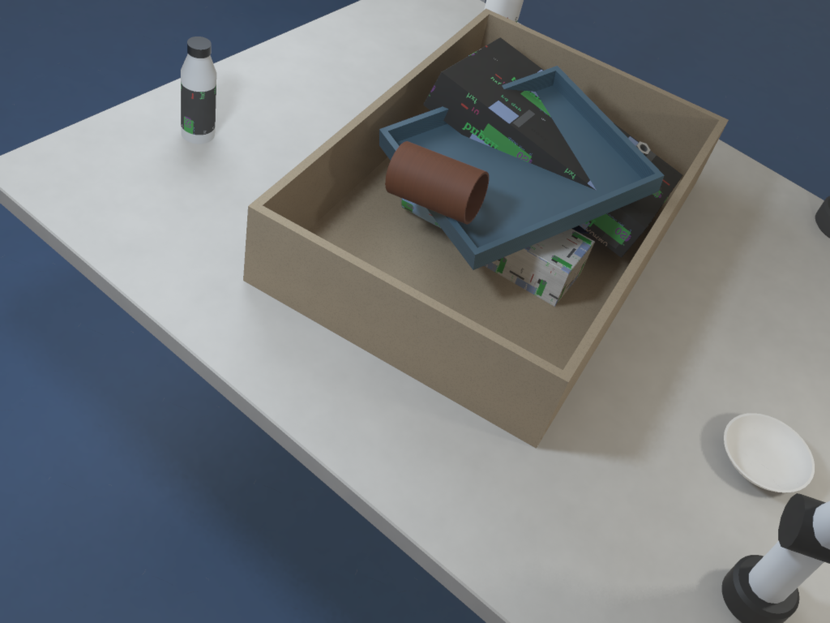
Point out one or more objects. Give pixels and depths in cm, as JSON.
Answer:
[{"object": "bowl", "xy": [768, 453], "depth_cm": 108.5}, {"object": "mug", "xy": [437, 182], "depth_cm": 108.7}]

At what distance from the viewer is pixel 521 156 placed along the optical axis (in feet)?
3.990

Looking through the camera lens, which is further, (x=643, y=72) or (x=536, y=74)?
(x=643, y=72)

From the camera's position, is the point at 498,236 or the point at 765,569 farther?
the point at 498,236

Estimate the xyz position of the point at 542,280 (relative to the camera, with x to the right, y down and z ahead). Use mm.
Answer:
(160, -39, 1171)

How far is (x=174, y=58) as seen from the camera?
2.495 metres

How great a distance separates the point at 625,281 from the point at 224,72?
2.301 ft

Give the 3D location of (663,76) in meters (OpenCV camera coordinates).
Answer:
(0.770, -0.728, 2.894)

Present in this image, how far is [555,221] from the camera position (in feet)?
3.685

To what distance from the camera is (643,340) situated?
1.178 metres

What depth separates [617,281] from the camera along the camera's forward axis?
1240 mm

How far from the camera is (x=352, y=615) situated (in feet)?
5.069

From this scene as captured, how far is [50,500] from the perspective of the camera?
1.584m

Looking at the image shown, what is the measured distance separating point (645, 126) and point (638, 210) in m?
0.250

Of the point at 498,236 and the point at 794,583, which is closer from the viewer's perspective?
the point at 794,583

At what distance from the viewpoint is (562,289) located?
3.830 ft

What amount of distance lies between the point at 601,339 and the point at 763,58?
2.324m

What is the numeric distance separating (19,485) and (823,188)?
2205 mm
